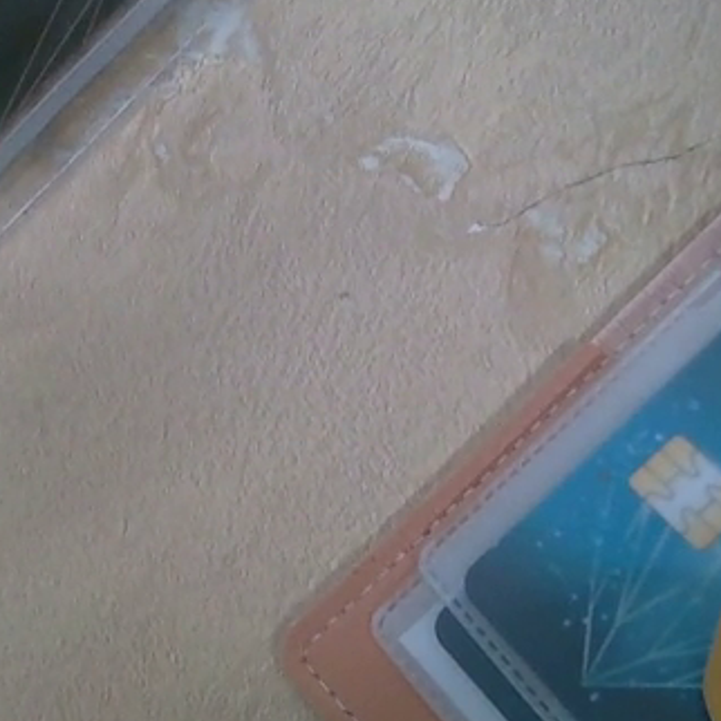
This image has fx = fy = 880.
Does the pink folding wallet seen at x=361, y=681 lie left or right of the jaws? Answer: right
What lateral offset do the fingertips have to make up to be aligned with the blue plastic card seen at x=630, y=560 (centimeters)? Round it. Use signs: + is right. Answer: 4
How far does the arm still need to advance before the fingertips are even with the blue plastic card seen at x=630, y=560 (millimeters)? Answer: 11
